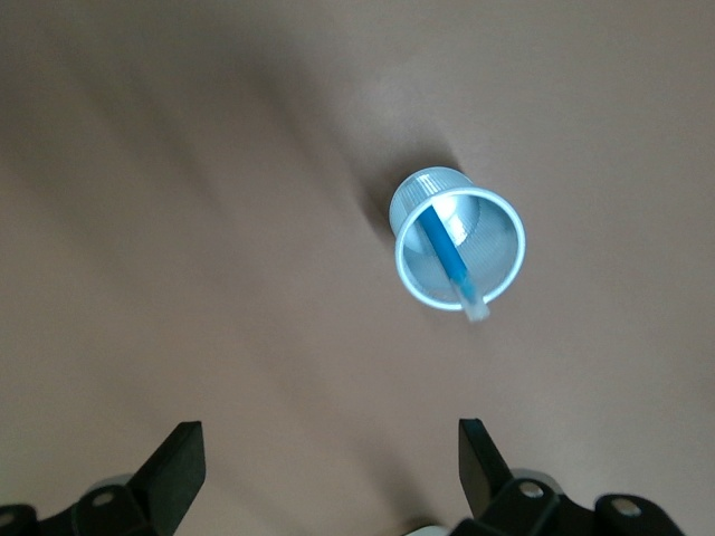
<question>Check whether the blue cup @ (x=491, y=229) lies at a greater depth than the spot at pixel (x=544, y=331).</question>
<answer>No.</answer>
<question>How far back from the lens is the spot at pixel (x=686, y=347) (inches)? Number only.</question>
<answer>17.3</answer>
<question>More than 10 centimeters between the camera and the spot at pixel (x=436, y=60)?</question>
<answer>Yes.</answer>
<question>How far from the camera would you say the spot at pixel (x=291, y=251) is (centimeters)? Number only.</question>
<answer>39.2</answer>
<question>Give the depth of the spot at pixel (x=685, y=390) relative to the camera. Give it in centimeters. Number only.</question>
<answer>45.9</answer>
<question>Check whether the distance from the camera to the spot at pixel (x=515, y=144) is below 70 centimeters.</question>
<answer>Yes.</answer>
